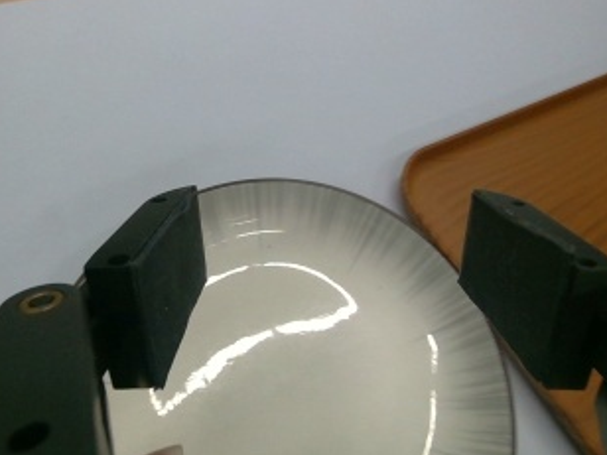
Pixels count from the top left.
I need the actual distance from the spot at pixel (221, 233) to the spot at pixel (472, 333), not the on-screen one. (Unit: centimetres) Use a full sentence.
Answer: Measured in 3D, the distance from the spot at pixel (221, 233) to the spot at pixel (472, 333) is 12.3 cm.
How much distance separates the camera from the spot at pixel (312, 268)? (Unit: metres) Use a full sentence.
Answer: Measured from the camera, the spot at pixel (312, 268) is 0.212 m away.
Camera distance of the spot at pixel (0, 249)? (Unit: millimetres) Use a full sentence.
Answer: The spot at pixel (0, 249) has a depth from the camera of 204 mm.
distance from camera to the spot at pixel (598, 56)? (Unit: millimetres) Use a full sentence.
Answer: The estimated depth of the spot at pixel (598, 56) from the camera is 345 mm.
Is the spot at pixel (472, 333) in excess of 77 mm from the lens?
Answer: yep
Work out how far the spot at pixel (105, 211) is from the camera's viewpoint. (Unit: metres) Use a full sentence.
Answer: The spot at pixel (105, 211) lies at roughly 0.221 m from the camera.
